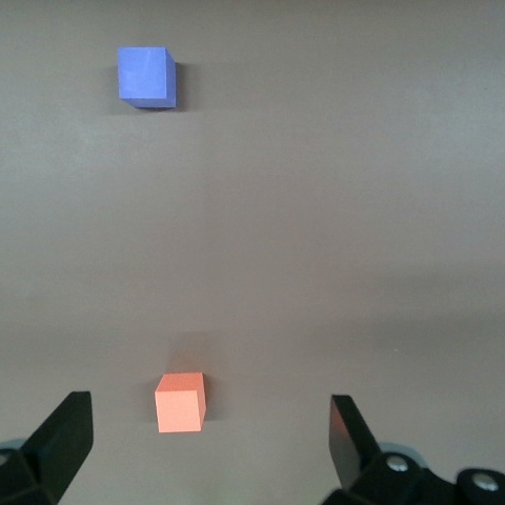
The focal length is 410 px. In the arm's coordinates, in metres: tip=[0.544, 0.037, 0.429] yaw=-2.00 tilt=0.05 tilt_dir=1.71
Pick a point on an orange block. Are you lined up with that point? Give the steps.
Orange block: pixel (179, 394)
Spot straight below the gripper: (243, 253)
Offset right in the image ≈ -0.089 m
Offset up in the image ≈ -0.192 m
Image right, in the arm's axes = (cos(yaw), sin(yaw)) = (cos(-2.00), sin(-2.00)) = (-0.416, -0.909)
Image up, in the arm's axes = (-sin(yaw), cos(yaw)) = (0.909, -0.416)
Move = offset right · image right + offset up · image up = -0.089 · (-0.416, -0.909) + (-0.192) · (0.909, -0.416) = (-0.138, 0.161) m
Goal = tip + move = (0.544, 0.037) + (-0.138, 0.161) = (0.406, 0.198) m
Distance to move = √((-0.138)² + 0.161²) = 0.212 m
Lined up (within 0.02 m)? 0.212 ≥ 0.02, so no
